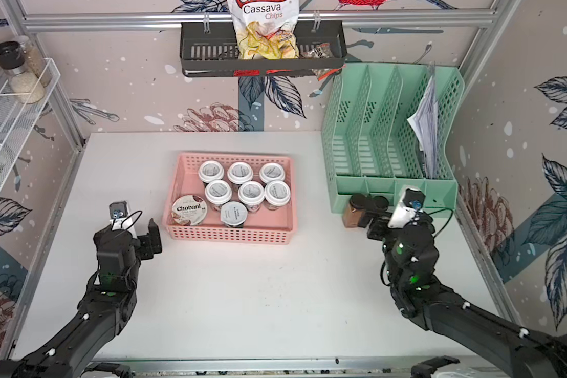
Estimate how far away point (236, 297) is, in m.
0.894
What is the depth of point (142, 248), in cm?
80.4
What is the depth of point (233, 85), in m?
1.152
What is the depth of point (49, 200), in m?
1.135
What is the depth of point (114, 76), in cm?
112.5
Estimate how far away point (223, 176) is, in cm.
104.9
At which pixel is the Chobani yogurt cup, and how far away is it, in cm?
(189, 210), 99.3 cm
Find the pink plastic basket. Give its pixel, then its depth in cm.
(217, 197), 99.7 cm
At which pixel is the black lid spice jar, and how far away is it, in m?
(10, 55), 0.796 m
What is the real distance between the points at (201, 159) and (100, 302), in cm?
54.2
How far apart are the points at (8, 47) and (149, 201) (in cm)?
52.1
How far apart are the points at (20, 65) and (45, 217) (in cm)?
48.4
